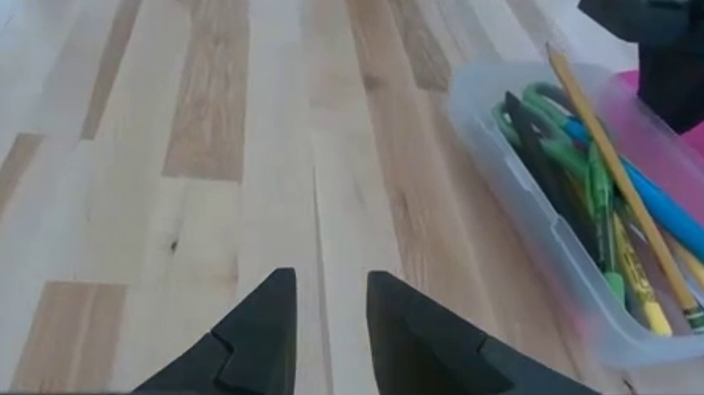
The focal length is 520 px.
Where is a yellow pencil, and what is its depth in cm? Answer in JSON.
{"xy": [597, 139], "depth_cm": 31.5}
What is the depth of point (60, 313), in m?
0.232
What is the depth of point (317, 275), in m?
0.265
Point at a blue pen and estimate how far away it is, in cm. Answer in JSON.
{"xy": [665, 207], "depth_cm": 29.1}
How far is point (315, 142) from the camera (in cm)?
33.6
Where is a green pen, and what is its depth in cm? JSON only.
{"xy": [597, 176], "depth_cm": 30.6}
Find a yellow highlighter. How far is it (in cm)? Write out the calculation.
Pixel: (633, 269)
Edges: (614, 228), (663, 336)
Apparent size = √((663 - 614)² + (336 - 228)²) = 119 px
Real size ≈ 6.5 cm
Depth = focal length · real size / apparent size = 520 · 6.5 / 119 = 28.4 cm
